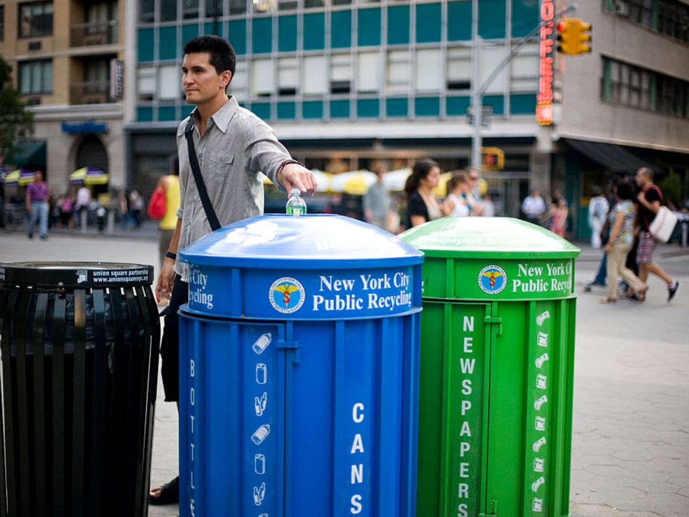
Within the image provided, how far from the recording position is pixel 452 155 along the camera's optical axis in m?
33.5

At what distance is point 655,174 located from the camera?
37.6 meters

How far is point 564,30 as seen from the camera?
69.3 feet

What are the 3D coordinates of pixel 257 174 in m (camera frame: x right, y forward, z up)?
(-0.40, 4.08, 0.38)

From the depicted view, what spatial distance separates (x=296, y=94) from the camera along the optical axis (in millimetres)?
36206

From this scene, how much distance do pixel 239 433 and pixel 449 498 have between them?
1119 millimetres

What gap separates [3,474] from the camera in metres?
3.35

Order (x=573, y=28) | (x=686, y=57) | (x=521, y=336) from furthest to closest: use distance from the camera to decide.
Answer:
(x=686, y=57)
(x=573, y=28)
(x=521, y=336)

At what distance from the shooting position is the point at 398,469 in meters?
3.01

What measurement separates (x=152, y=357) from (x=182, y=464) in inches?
20.0

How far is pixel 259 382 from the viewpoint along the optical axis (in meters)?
2.79

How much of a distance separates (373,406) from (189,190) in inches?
66.0

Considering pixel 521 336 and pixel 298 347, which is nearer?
pixel 298 347

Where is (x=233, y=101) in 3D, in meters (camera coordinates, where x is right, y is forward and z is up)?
(-0.51, 4.10, 0.72)

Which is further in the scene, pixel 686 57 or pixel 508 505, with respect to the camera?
pixel 686 57

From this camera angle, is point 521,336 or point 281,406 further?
point 521,336

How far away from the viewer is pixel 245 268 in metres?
2.80

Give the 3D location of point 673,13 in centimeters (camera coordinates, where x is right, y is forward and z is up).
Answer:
(1350, 3669, 1004)

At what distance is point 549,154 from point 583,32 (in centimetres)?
1173

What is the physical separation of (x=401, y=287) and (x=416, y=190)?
6259mm

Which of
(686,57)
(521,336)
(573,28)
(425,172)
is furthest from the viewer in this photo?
(686,57)

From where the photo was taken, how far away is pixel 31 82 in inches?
757

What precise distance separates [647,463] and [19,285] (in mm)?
3729
